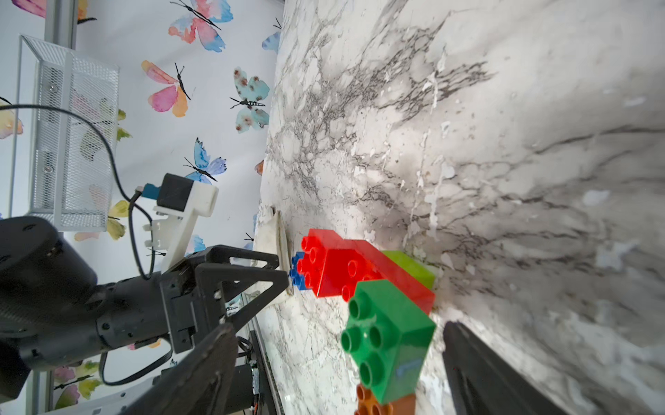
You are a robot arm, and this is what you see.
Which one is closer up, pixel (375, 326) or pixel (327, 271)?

Pixel (375, 326)

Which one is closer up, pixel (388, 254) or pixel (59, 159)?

Pixel (388, 254)

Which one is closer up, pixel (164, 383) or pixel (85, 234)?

Pixel (164, 383)

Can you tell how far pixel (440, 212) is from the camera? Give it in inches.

5.4 inches

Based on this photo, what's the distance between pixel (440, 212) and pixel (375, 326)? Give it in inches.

3.1 inches

